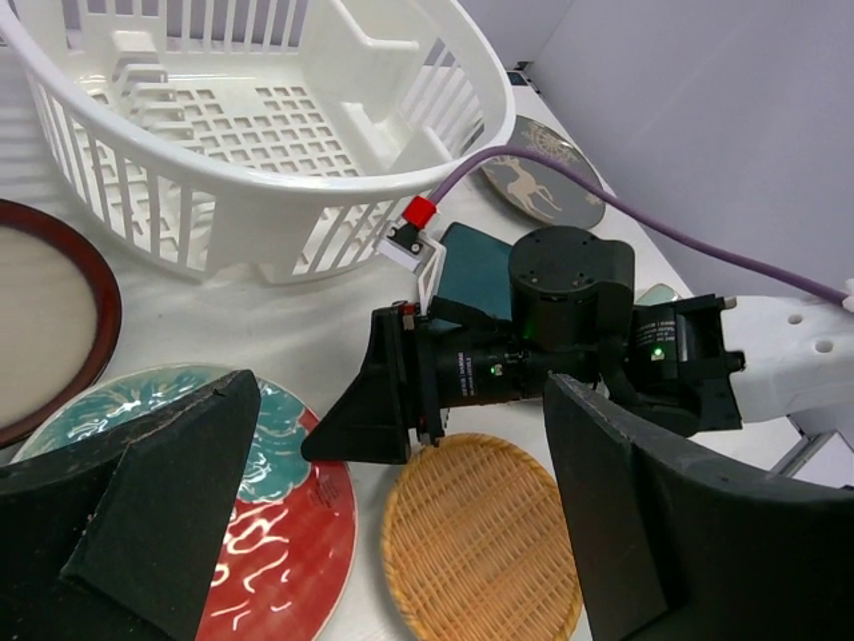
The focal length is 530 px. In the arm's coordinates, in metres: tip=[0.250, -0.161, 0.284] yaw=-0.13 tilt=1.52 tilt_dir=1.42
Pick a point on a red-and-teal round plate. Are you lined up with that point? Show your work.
Red-and-teal round plate: at (288, 546)
Spot straight below the gripper: (245, 563)
Error right in the image ≈ 0.025 m
Error up in the image ≈ 0.013 m
Image right, in the arm's axes = (cos(yaw), sin(yaw)) = (cos(-0.13), sin(-0.13)) = (0.992, -0.130)
Image up, in the arm's axes = (-sin(yaw), cos(yaw)) = (0.130, 0.992)
Move = error right · image right + error up · image up = 0.025 · (0.992, -0.130) + 0.013 · (0.130, 0.992) = (0.026, 0.010) m
Goal = tip + move = (0.250, -0.161) + (0.026, 0.010) = (0.276, -0.151) m
Length of the move = √(0.026² + 0.010²) = 0.028 m
Lined up (within 0.02 m)? 0.028 ≥ 0.02, so no
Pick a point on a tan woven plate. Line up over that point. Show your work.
Tan woven plate: at (475, 540)
Spot straight below the gripper: (245, 563)
Error right in the image ≈ 0.173 m
Error up in the image ≈ 0.034 m
Image right, in the arm's axes = (cos(yaw), sin(yaw)) = (cos(-0.13), sin(-0.13)) = (0.992, -0.130)
Image up, in the arm's axes = (-sin(yaw), cos(yaw)) = (0.130, 0.992)
Move = error right · image right + error up · image up = 0.173 · (0.992, -0.130) + 0.034 · (0.130, 0.992) = (0.176, 0.011) m
Goal = tip + move = (0.250, -0.161) + (0.176, 0.011) = (0.426, -0.150) m
Length of the move = √(0.176² + 0.011²) = 0.176 m
Lined up already (within 0.02 m)? 0.176 ≥ 0.02, so no
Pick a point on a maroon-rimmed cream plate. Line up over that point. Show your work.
Maroon-rimmed cream plate: at (60, 299)
Spot straight below the gripper: (245, 563)
Error right in the image ≈ -0.169 m
Error up in the image ≈ 0.168 m
Image right, in the arm's axes = (cos(yaw), sin(yaw)) = (cos(-0.13), sin(-0.13)) = (0.992, -0.130)
Image up, in the arm's axes = (-sin(yaw), cos(yaw)) = (0.130, 0.992)
Move = error right · image right + error up · image up = -0.169 · (0.992, -0.130) + 0.168 · (0.130, 0.992) = (-0.146, 0.189) m
Goal = tip + move = (0.250, -0.161) + (-0.146, 0.189) = (0.104, 0.028) m
Length of the move = √((-0.146)² + 0.189²) = 0.239 m
Lined up already (within 0.02 m)? 0.239 ≥ 0.02, so no
